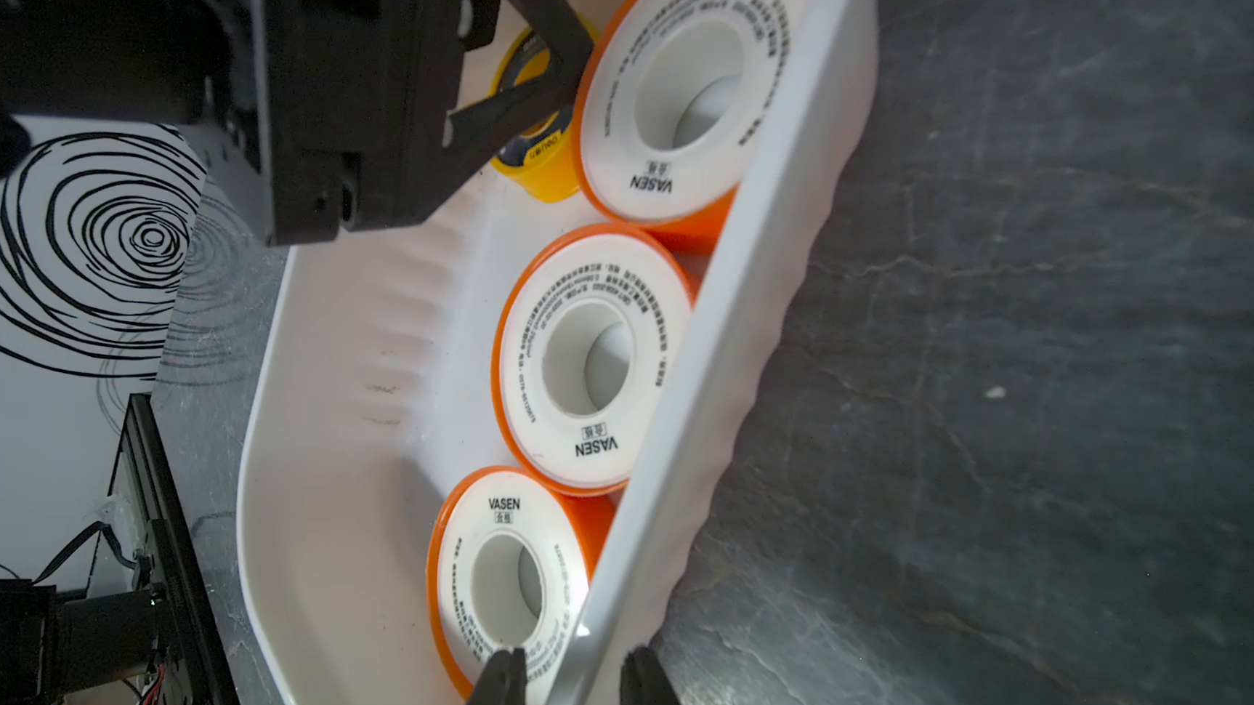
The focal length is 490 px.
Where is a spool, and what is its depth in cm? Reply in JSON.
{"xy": [598, 309], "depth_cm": 14.1}
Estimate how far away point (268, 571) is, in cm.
17.4
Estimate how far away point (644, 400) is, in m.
0.13
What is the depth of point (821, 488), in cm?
12.3
